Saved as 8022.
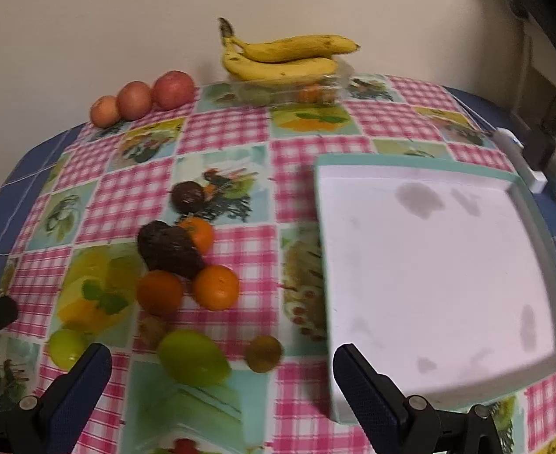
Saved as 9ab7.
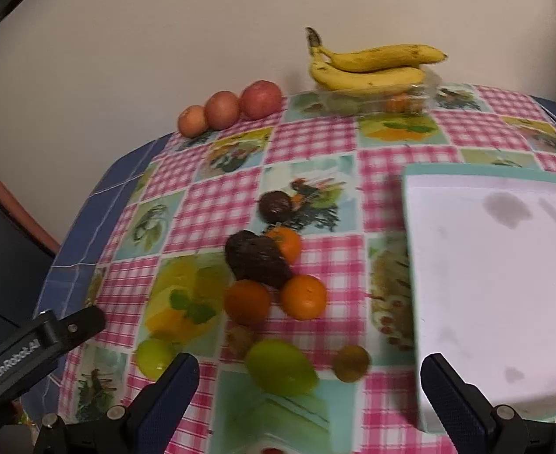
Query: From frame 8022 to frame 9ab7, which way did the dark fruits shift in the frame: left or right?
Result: Right
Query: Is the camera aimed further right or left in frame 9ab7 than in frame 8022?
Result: Left
